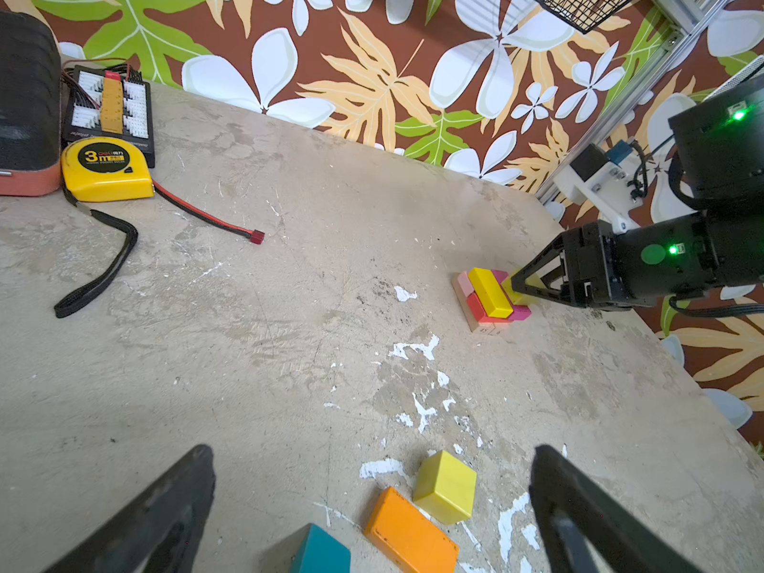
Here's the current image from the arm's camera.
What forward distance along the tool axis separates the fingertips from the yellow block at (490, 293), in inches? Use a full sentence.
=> Along the gripper's pointing direction, the yellow block at (490, 293) lies ahead of the fingertips by 10.1 inches.
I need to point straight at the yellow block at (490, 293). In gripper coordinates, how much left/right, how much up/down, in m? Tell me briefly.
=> Move the gripper 0.137 metres right and 0.085 metres down.
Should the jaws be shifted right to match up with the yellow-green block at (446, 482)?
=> yep
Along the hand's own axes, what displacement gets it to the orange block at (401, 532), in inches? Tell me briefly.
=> Shift 0.8 inches right, 5.3 inches down and 2.1 inches forward.
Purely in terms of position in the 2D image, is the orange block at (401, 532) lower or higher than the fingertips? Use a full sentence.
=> In the 2D image, the orange block at (401, 532) appears lower than the fingertips.
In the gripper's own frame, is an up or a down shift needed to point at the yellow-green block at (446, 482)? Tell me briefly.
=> Go down.
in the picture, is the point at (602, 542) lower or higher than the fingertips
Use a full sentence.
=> The point at (602, 542) is lower in the picture.
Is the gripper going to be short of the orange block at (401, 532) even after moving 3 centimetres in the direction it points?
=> yep
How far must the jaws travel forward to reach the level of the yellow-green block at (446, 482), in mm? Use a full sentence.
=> The remaining forward travel before the fingers are even with the yellow-green block at (446, 482) is 76 millimetres.
